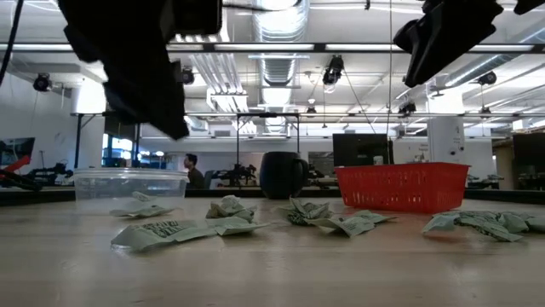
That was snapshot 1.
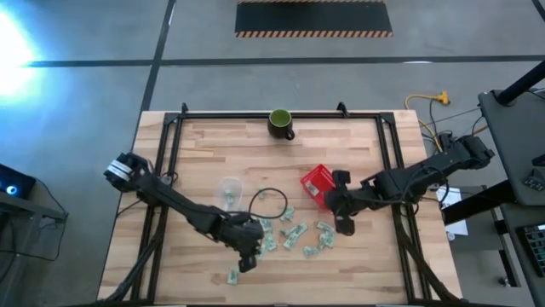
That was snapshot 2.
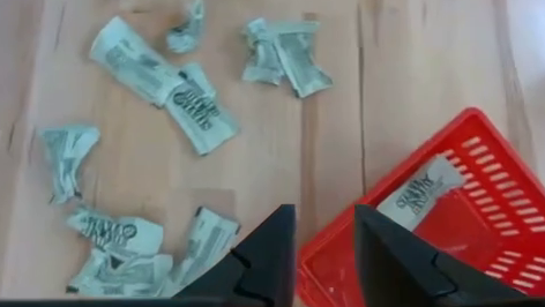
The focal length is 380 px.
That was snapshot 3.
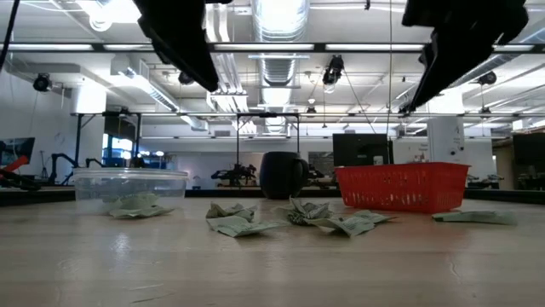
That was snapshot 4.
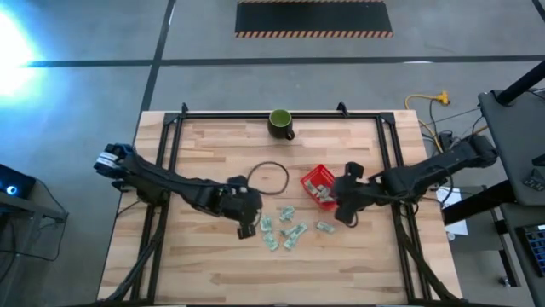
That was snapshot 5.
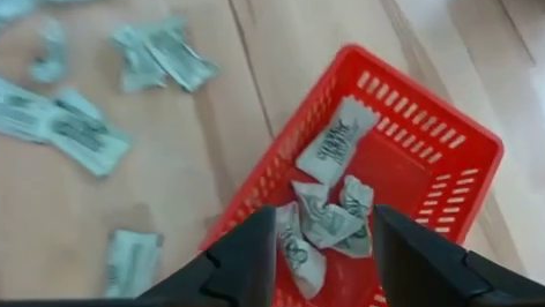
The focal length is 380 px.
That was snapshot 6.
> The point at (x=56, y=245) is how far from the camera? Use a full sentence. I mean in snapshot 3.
By my estimate, the point at (x=56, y=245) is 23.3 centimeters from the camera.
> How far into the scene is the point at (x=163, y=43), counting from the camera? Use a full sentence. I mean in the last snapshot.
The point at (x=163, y=43) lies at roughly 26.6 centimeters from the camera.
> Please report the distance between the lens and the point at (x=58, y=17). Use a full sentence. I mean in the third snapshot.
The camera is separated from the point at (x=58, y=17) by 26.3 centimeters.
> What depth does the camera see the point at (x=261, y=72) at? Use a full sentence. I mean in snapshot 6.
Relative to the camera, the point at (x=261, y=72) sits at a depth of 27.3 centimeters.
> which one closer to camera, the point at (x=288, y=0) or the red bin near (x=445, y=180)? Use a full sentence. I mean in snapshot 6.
Looking at the point at (x=288, y=0) and the red bin near (x=445, y=180), the camera sits closer to the red bin near (x=445, y=180).
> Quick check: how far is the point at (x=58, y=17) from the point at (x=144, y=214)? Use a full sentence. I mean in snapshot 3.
As the crow flies, the point at (x=58, y=17) to the point at (x=144, y=214) is 14.6 centimeters.
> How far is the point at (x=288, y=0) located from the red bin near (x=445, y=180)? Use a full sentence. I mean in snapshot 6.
Going straight from the point at (x=288, y=0) to the red bin near (x=445, y=180) covers 17.7 centimeters.
